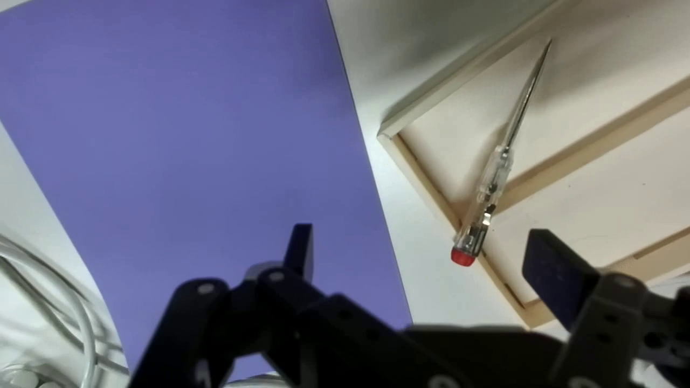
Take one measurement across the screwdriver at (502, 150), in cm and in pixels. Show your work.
Physical size: about 12.9 cm
Endpoints: (459, 264), (536, 62)
Size in pixels = sqrt((536 - 459)^2 + (264 - 62)^2) = 216 px
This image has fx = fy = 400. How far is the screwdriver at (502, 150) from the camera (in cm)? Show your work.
Distance = focal length * physical size / size in pixels = 400 * 12.9 / 216 = 23.9 cm
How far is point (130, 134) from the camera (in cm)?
28.6
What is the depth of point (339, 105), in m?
0.261
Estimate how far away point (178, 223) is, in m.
0.311
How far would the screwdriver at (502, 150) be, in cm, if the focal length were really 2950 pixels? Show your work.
Distance = focal length * physical size / size in pixels = 2950 * 12.9 / 216 = 176.2 cm
